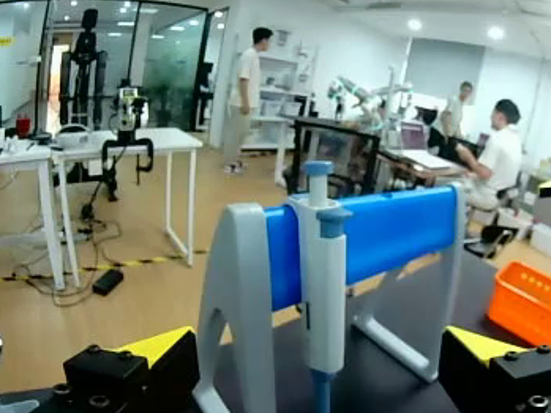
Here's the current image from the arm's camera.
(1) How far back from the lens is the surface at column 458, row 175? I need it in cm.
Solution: 224.5
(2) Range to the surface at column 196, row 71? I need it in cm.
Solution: 545.5
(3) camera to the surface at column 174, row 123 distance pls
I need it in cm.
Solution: 559.9
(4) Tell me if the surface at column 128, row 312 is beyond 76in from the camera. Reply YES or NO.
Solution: NO
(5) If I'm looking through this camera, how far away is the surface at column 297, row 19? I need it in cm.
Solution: 453.1
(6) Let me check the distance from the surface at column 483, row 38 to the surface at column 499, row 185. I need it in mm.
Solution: 3496
